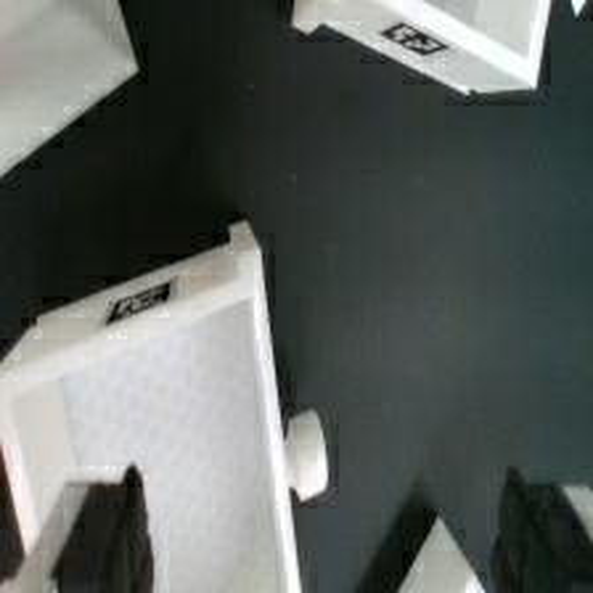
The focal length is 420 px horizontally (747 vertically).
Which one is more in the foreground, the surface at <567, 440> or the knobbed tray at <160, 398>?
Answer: knobbed tray at <160, 398>
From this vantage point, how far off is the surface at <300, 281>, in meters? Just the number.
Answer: 0.187
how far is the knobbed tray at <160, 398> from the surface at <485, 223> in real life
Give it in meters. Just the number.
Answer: 0.159
